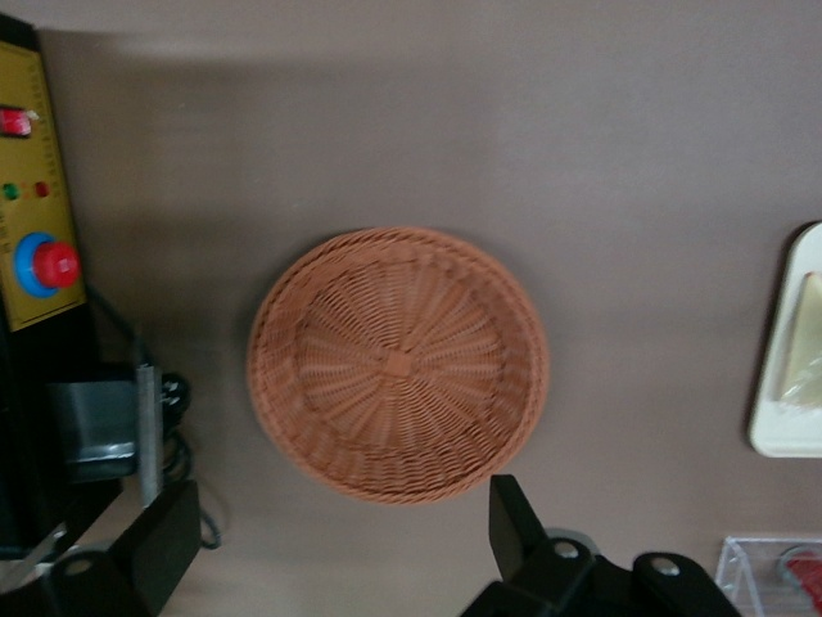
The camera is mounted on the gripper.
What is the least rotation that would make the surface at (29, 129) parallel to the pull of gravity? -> Approx. 7°.
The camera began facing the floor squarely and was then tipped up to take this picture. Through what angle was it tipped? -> Approx. 16°.
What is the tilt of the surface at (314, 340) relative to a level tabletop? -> Approx. 1°.
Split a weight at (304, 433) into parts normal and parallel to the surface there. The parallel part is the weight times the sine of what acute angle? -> Approx. 56°.
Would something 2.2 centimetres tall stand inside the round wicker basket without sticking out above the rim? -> Yes.
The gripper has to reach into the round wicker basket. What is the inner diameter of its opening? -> Approx. 27.2 centimetres.
